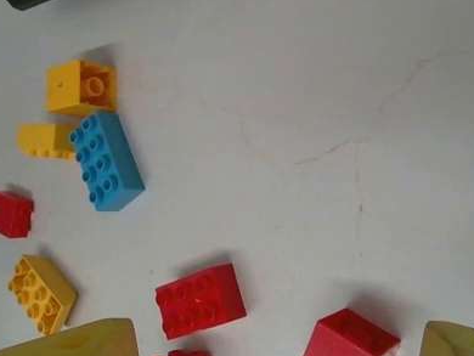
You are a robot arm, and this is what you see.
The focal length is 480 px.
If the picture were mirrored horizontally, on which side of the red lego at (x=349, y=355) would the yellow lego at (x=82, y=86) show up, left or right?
right
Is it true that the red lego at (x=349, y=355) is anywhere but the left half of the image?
yes
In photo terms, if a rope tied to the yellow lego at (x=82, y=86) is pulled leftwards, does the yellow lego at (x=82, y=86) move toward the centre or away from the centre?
away from the centre
